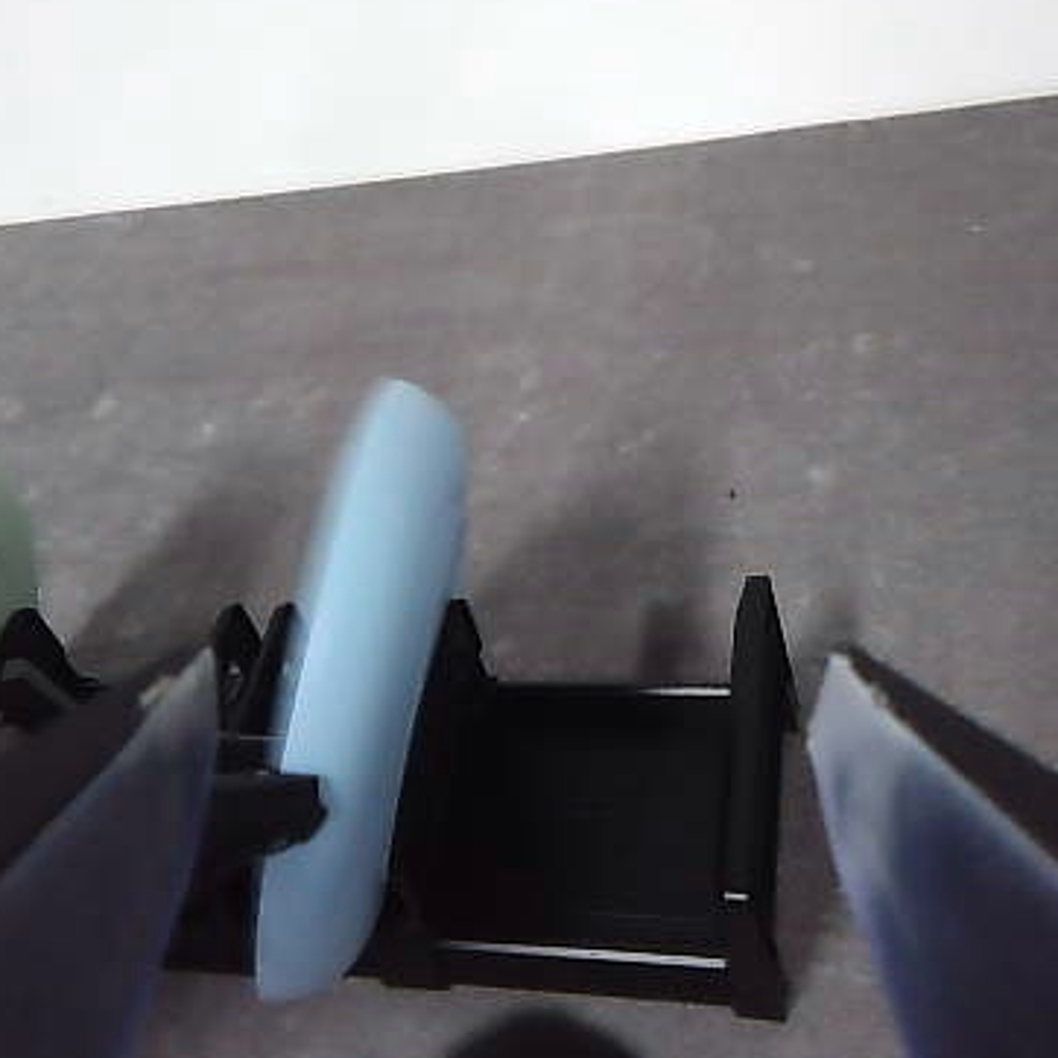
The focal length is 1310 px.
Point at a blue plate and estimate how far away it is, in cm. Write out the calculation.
Location: (358, 659)
Opposite edges: (281, 999), (424, 393)
Apparent span = sqrt((424 - 281)^2 + (999 - 393)^2) = 623 px
True span: about 17.9 cm
Depth = focal length * true span / apparent span = 1310 * 17.9 / 623 = 37.6 cm
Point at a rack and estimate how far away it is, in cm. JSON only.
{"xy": [612, 816], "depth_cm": 48.2}
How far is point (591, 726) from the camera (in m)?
0.510
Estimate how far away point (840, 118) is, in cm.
78.4
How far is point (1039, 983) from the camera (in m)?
0.089
